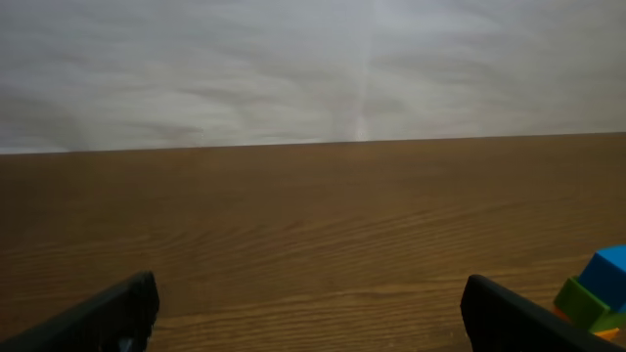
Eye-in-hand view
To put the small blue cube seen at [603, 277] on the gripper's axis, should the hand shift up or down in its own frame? Down
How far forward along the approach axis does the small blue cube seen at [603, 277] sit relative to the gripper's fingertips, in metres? ~0.097 m
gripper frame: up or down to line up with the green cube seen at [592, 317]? Down
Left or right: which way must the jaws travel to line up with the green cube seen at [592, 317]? Right
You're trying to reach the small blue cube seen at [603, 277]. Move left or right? Right
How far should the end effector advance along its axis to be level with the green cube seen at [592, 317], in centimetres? ~8.9 cm
